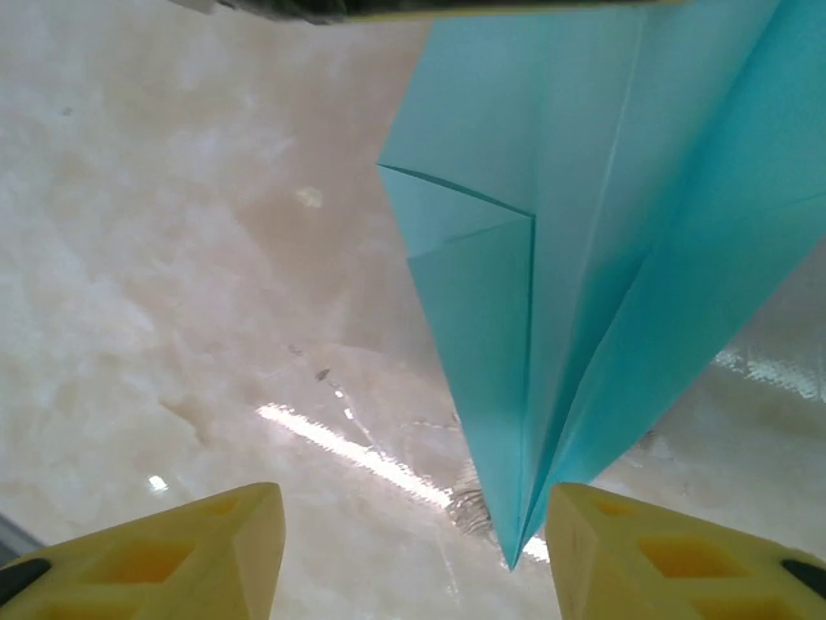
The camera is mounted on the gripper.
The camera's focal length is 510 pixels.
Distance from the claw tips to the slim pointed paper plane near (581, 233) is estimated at 0.089 metres.
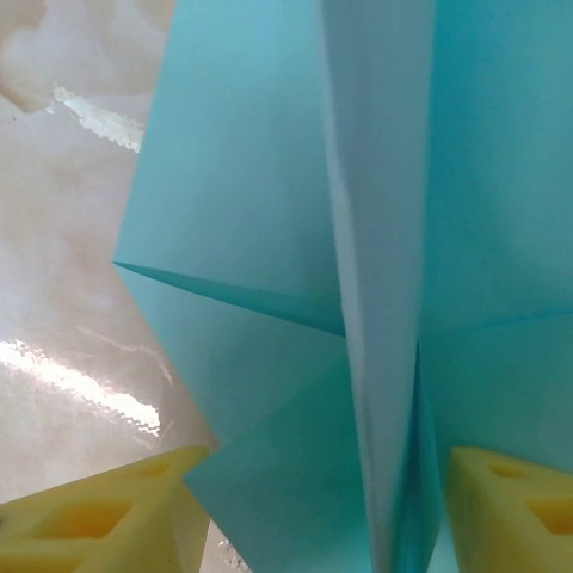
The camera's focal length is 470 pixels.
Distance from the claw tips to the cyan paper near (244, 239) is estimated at 0.048 metres.
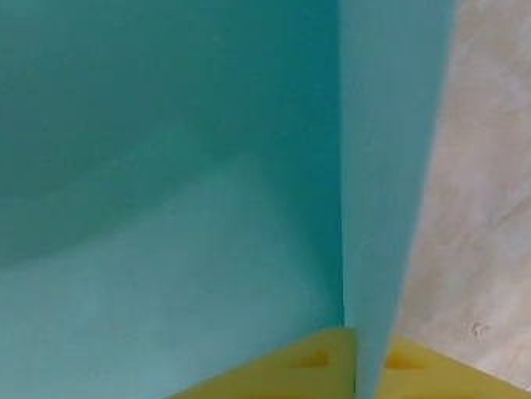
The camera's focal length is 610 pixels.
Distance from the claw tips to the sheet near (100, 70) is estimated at 0.060 metres.
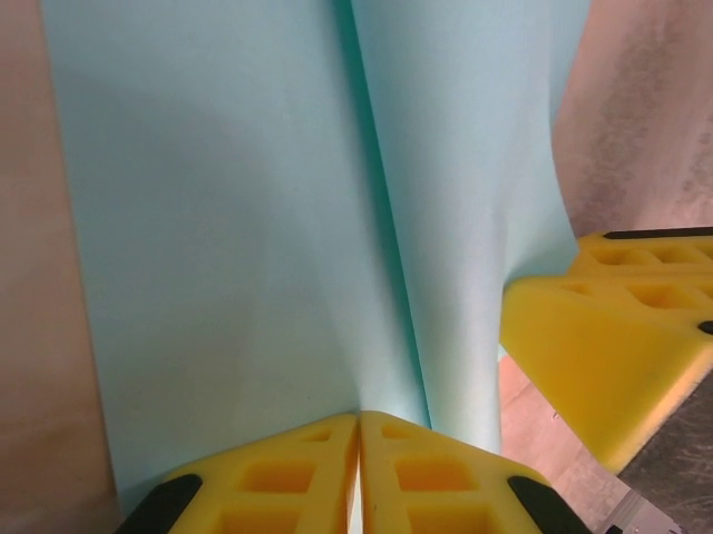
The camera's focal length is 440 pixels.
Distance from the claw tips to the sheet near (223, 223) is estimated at 0.057 metres.
